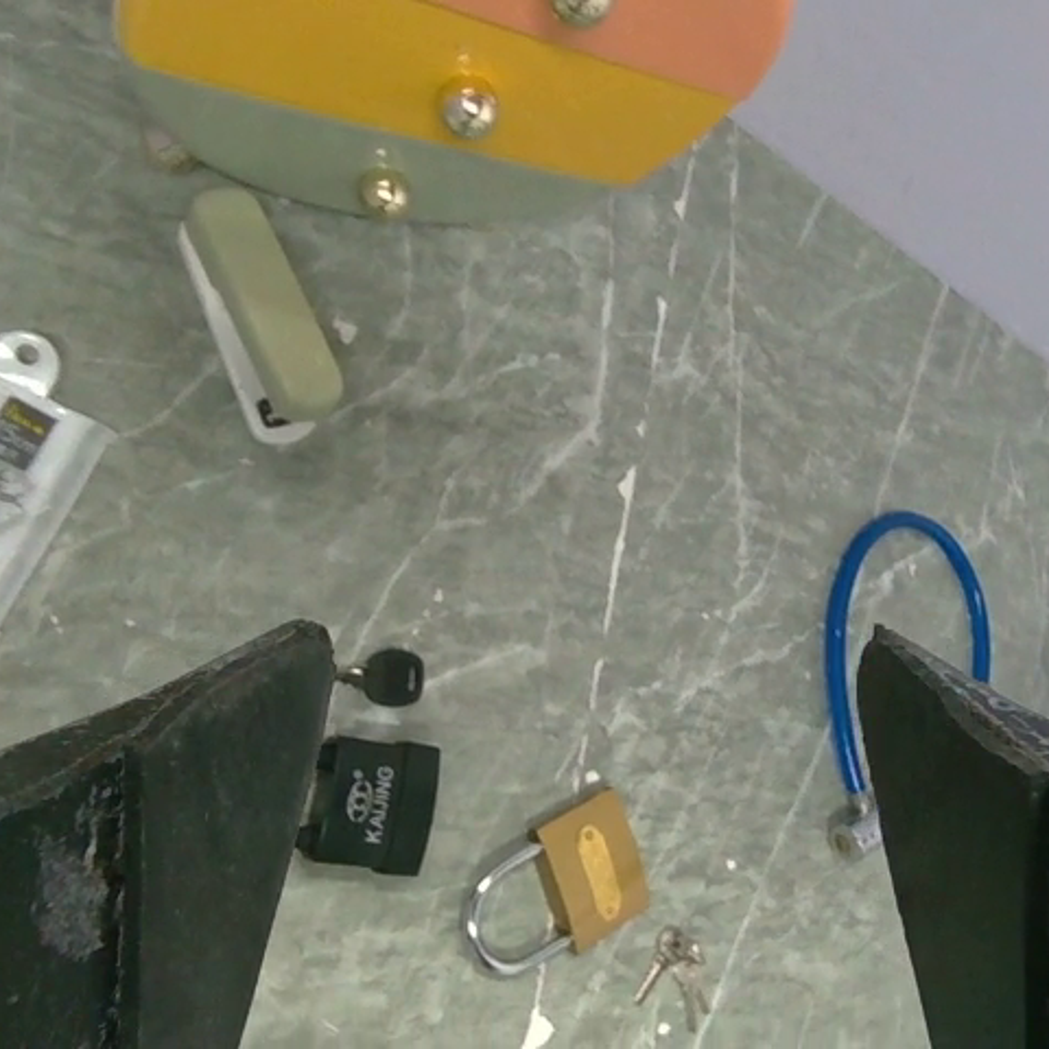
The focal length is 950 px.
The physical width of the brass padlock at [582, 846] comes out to 6.1 cm.
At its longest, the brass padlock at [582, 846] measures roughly 9.5 cm.
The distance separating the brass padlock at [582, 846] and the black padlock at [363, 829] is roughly 12.0 cm.
